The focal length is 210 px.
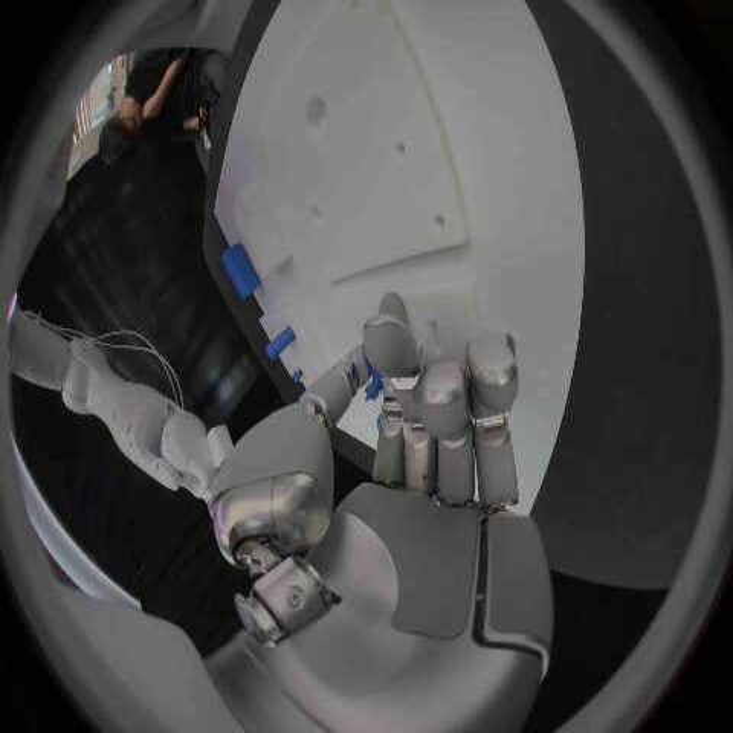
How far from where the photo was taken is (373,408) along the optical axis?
23.9cm

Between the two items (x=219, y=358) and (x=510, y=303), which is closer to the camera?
(x=510, y=303)

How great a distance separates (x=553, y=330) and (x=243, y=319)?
60.0cm

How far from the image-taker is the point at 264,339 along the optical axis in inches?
17.29

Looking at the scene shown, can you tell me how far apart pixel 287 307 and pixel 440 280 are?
19.5 centimetres

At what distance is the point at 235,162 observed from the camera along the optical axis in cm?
14.7

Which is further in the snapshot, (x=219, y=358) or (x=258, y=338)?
(x=219, y=358)

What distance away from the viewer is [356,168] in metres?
0.09

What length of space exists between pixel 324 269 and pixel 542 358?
5.91 inches

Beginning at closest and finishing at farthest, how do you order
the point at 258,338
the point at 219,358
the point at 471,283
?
1. the point at 471,283
2. the point at 258,338
3. the point at 219,358

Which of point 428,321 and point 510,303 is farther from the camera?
point 428,321

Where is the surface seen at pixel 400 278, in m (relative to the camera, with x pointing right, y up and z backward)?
(0.019, 0.042, -0.120)

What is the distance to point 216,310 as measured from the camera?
551 millimetres

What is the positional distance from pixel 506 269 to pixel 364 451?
38.3 centimetres

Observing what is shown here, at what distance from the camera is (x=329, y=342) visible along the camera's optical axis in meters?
0.22

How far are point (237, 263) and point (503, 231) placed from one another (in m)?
0.28

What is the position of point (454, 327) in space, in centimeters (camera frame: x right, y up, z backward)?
(4.6, 1.6, -10.6)

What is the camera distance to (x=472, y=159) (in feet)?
0.20

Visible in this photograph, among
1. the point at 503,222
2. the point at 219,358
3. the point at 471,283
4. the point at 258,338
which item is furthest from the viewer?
the point at 219,358

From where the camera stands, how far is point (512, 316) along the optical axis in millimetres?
88

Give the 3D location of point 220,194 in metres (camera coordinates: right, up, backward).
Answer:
(-0.199, 0.184, -0.201)

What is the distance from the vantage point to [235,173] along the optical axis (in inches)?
6.18

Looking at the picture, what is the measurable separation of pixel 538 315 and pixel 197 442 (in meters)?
0.39
